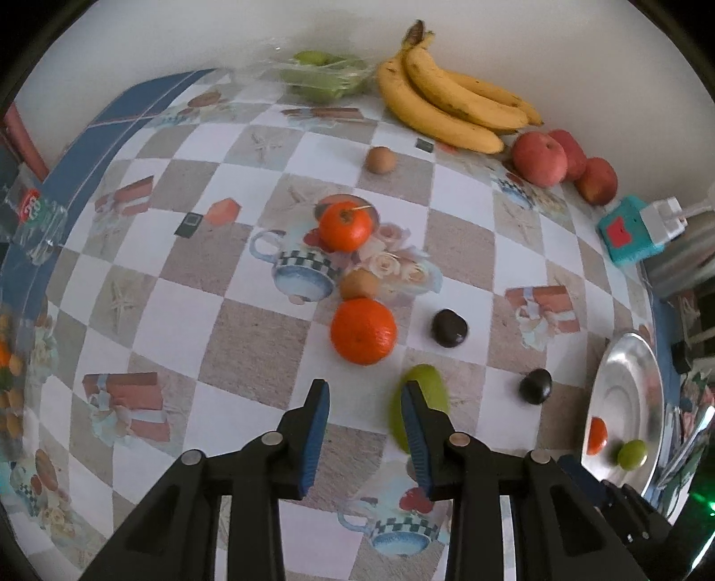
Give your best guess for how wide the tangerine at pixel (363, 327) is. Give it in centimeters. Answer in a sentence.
Side to side, the width of the tangerine at pixel (363, 327) is about 3.8 cm.
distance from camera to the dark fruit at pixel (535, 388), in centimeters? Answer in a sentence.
From where the picture was taken, the dark fruit at pixel (535, 388) is about 17.4 cm away.
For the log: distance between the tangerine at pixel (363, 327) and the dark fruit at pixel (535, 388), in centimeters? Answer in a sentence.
Between the tangerine at pixel (363, 327) and the dark fruit at pixel (535, 388), the distance is 14.1 cm.
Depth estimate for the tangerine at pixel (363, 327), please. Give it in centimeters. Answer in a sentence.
The depth of the tangerine at pixel (363, 327) is 15.3 cm.
